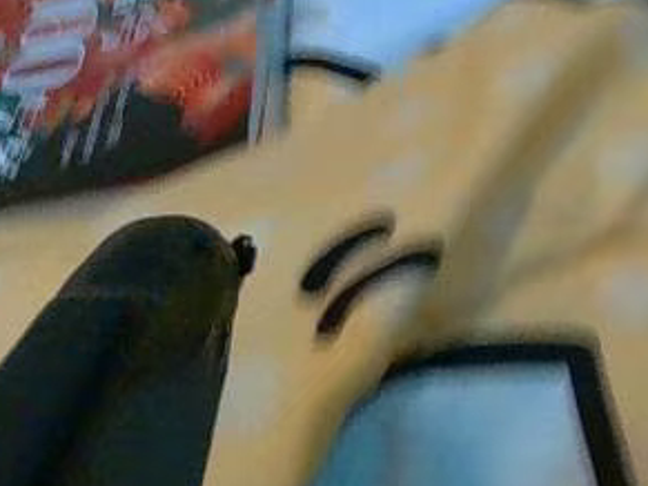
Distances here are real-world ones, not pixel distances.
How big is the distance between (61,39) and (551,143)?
0.528 ft

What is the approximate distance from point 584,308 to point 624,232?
0.015 m

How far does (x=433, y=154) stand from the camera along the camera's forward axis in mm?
154

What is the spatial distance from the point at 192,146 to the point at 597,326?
0.110 metres

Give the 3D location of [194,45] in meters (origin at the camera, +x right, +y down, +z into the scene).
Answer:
(-0.033, -0.051, 0.238)

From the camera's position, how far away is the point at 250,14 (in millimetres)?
240

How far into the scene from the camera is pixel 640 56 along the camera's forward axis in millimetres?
158

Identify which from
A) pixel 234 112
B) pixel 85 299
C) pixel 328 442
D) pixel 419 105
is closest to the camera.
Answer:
pixel 85 299

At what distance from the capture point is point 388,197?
150 millimetres

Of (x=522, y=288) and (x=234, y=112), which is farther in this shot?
(x=234, y=112)

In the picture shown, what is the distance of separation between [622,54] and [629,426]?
67mm

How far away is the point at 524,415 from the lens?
5.46 inches

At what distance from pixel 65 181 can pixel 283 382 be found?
0.105 meters

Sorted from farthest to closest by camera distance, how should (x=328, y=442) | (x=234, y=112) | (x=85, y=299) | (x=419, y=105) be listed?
(x=234, y=112)
(x=419, y=105)
(x=328, y=442)
(x=85, y=299)

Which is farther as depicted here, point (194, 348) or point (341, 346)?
point (341, 346)

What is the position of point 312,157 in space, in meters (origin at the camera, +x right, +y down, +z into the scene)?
(-0.002, -0.016, 0.167)

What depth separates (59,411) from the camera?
6.8cm

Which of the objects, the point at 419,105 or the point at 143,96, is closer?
the point at 419,105

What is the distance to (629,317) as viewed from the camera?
5.54 inches

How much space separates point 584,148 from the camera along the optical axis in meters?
0.152

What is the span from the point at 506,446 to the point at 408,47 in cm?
12.2

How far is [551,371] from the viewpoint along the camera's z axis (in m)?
0.140

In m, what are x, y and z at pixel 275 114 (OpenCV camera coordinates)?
(-0.011, -0.031, 0.221)
